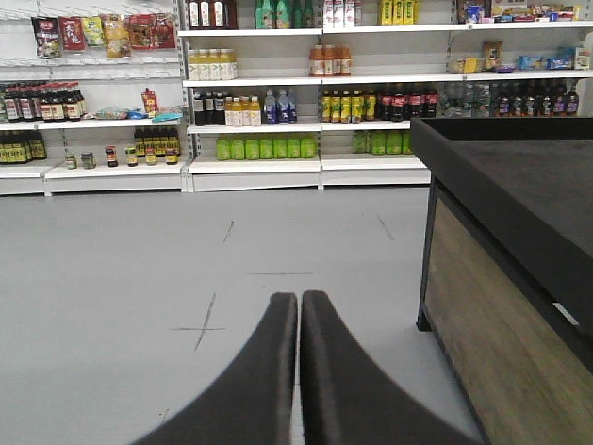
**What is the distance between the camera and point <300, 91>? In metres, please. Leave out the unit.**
3.23

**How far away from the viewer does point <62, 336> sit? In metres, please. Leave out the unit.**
1.67

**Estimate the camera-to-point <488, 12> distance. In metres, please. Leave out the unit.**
2.94

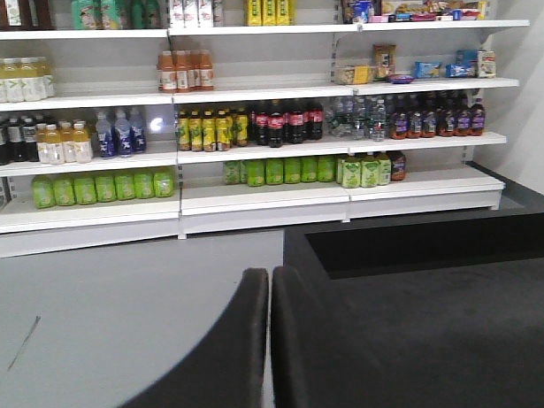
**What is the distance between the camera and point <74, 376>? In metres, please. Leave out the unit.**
1.38

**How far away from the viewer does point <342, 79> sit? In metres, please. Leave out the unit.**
2.29

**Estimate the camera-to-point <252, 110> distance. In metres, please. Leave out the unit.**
2.31

